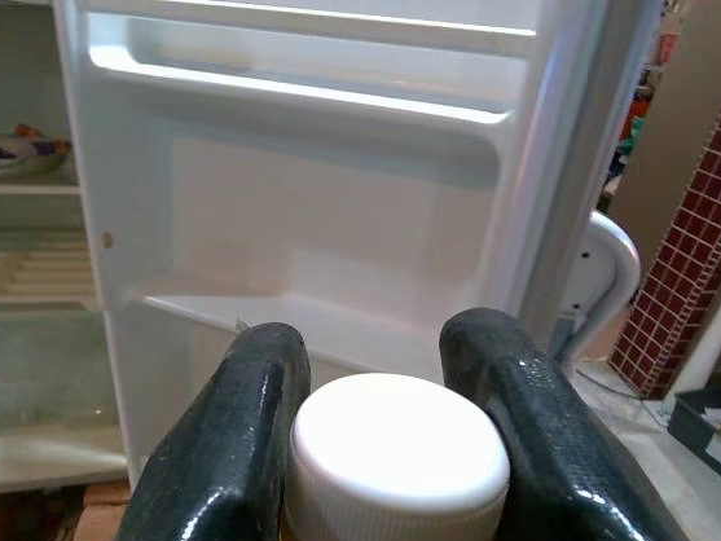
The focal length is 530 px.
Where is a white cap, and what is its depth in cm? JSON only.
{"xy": [398, 484], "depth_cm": 6.0}
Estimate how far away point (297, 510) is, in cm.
6.6
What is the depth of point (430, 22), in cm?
31.5
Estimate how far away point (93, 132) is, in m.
0.43
